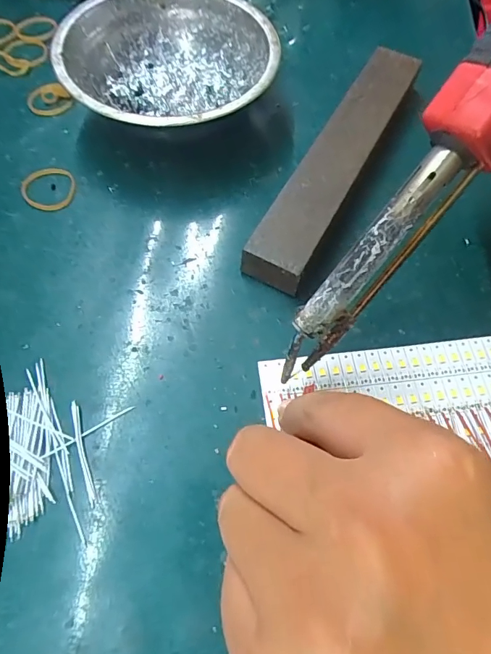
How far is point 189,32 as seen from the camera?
0.29 meters

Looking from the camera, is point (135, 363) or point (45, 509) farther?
point (135, 363)

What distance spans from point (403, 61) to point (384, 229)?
18.9cm

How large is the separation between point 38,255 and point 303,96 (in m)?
0.20

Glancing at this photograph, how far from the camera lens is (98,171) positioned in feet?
0.83

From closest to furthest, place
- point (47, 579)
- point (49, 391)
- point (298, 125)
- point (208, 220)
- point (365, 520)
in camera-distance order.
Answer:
point (365, 520)
point (47, 579)
point (49, 391)
point (208, 220)
point (298, 125)

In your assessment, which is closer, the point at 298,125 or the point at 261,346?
the point at 261,346

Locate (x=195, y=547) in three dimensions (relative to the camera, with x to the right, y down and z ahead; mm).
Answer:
(-20, 87, 168)

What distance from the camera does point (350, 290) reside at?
0.542 feet

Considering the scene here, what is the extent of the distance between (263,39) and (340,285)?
183 mm

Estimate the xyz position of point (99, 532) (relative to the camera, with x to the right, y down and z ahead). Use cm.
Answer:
(-5.8, 8.1, 16.9)

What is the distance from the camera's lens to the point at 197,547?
0.17 metres

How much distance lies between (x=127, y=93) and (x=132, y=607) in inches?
10.60

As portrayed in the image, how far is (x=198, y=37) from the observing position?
0.29 m

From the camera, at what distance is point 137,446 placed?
185 mm

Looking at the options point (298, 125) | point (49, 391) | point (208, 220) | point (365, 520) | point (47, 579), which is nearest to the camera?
point (365, 520)

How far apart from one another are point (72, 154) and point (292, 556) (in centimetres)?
25.4

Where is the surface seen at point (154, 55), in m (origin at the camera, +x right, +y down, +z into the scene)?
(-0.062, -0.185, 0.290)

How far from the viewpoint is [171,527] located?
6.73 inches

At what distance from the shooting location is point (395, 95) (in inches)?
10.34

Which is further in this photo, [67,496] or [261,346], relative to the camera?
[261,346]

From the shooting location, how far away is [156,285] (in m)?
0.22

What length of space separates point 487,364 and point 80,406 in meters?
0.19
